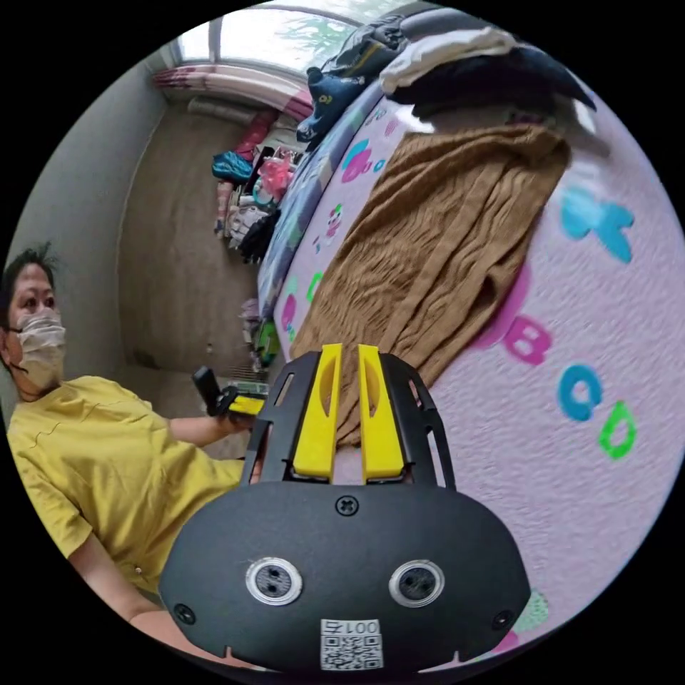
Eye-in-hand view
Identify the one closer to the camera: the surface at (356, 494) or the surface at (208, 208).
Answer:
the surface at (356, 494)
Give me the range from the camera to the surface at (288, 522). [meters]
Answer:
0.04 metres
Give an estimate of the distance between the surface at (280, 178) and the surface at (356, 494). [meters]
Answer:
1.80 metres
